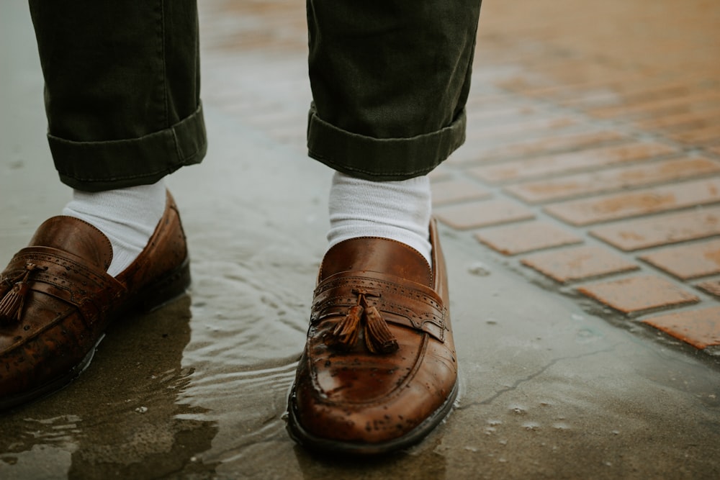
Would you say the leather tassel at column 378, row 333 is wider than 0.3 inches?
yep
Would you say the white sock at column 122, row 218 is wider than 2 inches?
yep
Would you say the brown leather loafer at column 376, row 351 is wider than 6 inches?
nope
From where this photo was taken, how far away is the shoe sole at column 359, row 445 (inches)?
30.8 inches
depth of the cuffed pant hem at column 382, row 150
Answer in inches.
34.8 inches
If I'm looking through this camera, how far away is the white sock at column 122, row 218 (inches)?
37.3 inches
